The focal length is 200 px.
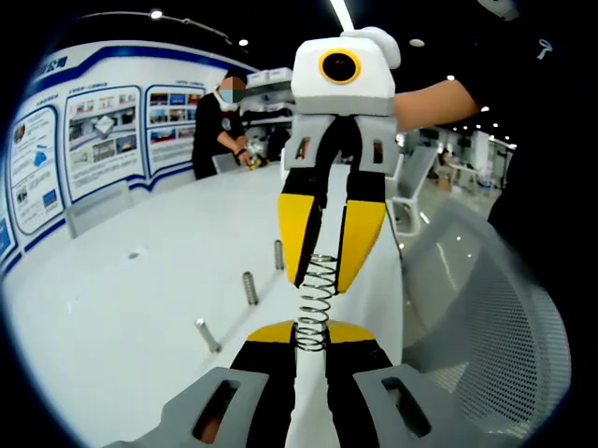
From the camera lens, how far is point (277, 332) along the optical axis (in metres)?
0.089

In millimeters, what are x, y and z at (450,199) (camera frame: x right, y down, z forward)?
(271, -54, 291)

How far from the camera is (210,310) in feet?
0.856

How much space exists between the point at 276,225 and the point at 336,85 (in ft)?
1.450

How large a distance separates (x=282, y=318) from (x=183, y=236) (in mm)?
383

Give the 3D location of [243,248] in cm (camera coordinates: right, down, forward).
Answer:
(-13.5, 4.5, 42.5)

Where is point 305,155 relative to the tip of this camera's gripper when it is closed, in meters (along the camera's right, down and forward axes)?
(-0.003, -0.107, 0.009)

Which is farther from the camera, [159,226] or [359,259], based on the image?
[159,226]

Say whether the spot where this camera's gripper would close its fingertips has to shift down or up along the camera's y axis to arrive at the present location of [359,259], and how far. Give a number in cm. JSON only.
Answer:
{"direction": "up", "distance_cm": 4.4}

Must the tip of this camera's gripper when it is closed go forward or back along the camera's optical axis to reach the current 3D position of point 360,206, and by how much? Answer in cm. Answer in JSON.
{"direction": "back", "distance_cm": 1.9}

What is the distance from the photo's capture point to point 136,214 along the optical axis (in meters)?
0.647

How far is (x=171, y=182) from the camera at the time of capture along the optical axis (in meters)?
1.983

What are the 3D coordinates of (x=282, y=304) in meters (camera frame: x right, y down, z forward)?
(-0.033, 0.115, 0.282)

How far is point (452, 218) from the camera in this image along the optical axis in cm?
27.5

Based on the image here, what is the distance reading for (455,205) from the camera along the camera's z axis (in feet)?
0.898

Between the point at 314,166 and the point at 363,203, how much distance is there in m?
0.040

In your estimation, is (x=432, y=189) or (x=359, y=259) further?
(x=432, y=189)

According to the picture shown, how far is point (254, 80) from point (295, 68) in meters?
2.941

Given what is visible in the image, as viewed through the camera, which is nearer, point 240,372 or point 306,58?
point 240,372

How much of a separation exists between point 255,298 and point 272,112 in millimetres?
2459

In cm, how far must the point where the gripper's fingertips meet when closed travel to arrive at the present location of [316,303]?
17.9

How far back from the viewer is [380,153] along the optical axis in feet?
0.377

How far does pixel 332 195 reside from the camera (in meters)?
0.780

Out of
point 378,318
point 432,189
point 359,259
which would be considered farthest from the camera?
point 432,189

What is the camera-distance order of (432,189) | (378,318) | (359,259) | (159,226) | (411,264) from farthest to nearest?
(432,189) → (159,226) → (411,264) → (378,318) → (359,259)

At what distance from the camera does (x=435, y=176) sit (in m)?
4.109

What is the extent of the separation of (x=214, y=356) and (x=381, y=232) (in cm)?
45.9
